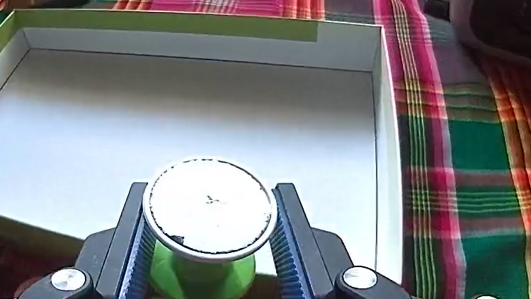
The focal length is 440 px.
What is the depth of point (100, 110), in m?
0.247
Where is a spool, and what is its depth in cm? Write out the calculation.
Position in the image: (209, 213)
Edges: (142, 207), (255, 252)
Span in the image = √((255 − 142)² + (252 − 207)²) = 122 px
Actual span ≈ 2.9 cm
Distance from the camera = focal length × actual span / span in the image = 440 × 2.9 / 122 = 10.5 cm
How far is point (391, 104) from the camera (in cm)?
18.7
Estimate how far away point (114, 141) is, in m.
0.230
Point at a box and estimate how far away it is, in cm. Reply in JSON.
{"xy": [71, 108], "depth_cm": 25.0}
